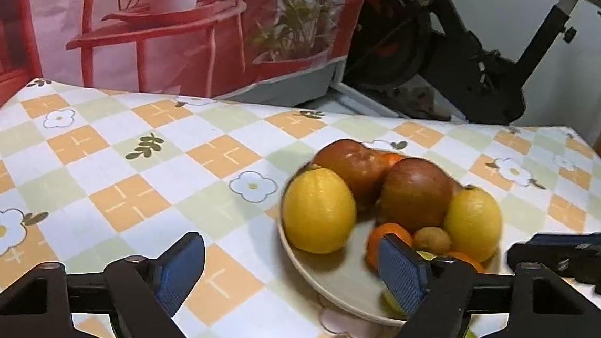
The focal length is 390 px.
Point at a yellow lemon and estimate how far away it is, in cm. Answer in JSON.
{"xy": [319, 206], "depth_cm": 27.8}
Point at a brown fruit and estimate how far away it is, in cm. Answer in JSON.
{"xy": [418, 190], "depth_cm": 29.7}
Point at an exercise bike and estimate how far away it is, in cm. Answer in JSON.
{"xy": [395, 44], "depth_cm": 136.0}
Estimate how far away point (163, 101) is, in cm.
47.7
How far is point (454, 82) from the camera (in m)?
1.28
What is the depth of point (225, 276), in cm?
28.4
